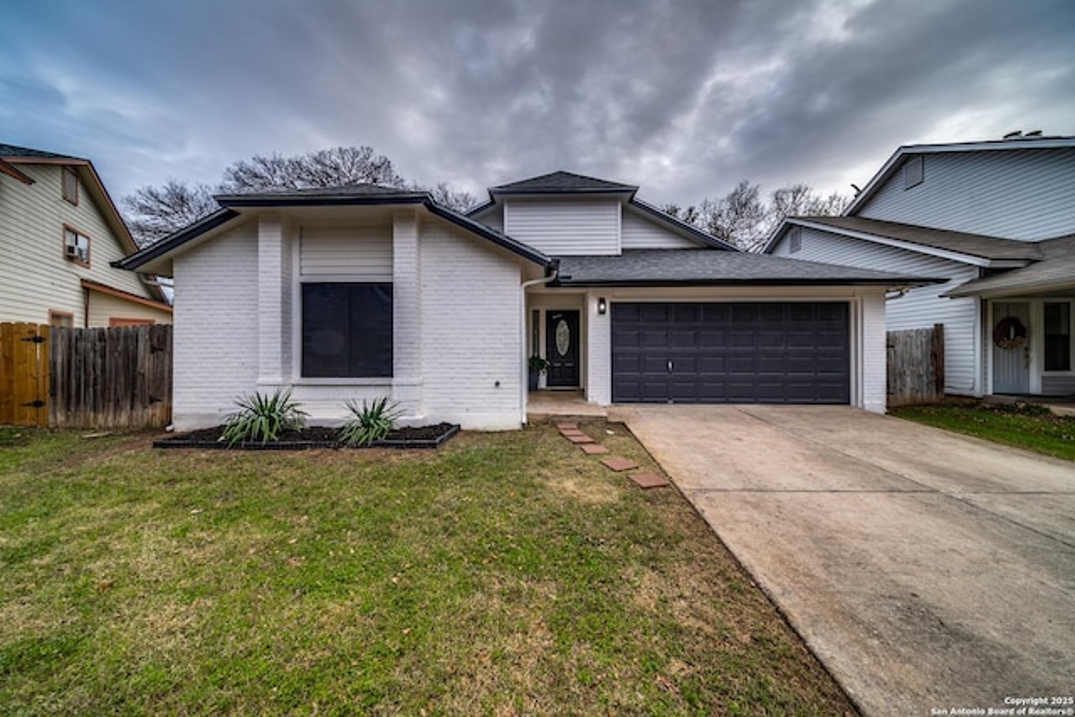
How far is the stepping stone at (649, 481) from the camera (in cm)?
406.6
